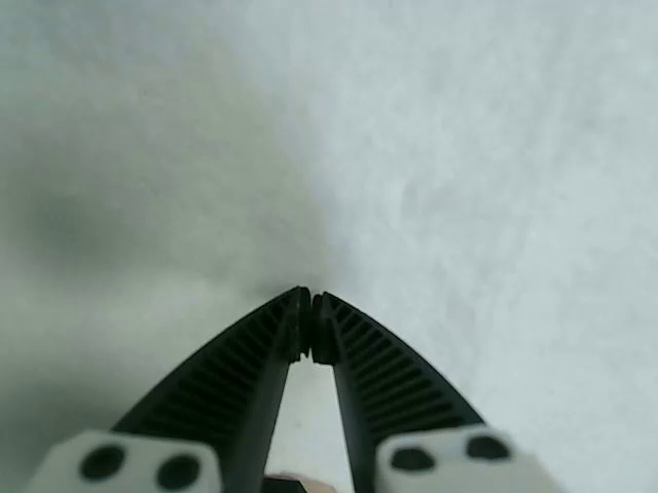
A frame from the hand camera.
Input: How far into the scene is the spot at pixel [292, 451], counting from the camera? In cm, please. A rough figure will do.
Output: ~17 cm
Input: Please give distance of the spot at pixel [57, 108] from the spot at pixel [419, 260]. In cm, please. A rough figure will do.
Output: ~10 cm
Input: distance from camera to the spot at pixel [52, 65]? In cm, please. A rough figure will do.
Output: ~11 cm
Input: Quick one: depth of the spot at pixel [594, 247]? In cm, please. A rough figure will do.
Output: ~14 cm
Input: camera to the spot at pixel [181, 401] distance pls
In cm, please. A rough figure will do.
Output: ~9 cm
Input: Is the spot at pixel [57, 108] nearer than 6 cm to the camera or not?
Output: no
